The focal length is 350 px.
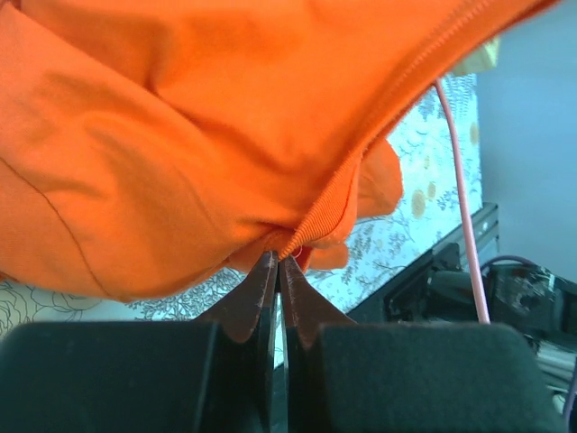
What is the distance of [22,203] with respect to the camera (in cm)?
13.2

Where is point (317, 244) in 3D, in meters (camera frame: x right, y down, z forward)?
(0.015, 0.010, 0.148)

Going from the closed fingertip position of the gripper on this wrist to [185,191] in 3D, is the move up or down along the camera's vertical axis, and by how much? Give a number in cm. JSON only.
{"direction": "up", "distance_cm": 2.9}

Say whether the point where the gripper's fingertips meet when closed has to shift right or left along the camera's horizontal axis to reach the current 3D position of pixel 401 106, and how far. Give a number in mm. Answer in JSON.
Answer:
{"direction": "right", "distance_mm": 55}

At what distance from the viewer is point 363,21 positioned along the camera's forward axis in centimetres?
17.5

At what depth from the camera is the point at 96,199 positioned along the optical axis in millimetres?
141

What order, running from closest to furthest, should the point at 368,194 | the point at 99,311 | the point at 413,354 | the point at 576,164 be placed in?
the point at 413,354 → the point at 99,311 → the point at 368,194 → the point at 576,164

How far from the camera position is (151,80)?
15.1cm

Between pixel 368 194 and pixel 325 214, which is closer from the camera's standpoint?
pixel 325 214

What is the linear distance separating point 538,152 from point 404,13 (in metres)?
0.52

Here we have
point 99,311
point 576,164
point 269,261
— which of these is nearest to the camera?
point 269,261

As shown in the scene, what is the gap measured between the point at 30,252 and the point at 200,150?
7.7 centimetres

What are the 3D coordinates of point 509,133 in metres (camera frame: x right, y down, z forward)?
(0.376, -0.143, 0.575)

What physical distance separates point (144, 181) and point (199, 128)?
1.35 inches

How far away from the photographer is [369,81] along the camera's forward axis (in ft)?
0.54

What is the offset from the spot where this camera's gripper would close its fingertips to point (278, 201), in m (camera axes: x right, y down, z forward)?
(0.000, -0.026, 0.004)

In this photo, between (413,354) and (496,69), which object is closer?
(413,354)

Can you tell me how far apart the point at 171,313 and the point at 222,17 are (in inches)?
6.21

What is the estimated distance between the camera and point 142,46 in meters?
0.14

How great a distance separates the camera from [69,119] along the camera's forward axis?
0.440ft

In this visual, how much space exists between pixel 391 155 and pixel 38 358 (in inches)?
13.24

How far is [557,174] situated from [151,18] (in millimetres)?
637

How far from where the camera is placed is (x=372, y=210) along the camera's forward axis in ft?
1.06

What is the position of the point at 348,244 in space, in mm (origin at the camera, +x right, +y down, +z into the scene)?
(62, 22, 328)

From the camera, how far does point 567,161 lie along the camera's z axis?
1.755 ft

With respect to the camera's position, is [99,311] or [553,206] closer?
[99,311]

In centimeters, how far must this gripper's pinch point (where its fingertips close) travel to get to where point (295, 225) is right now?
1.7
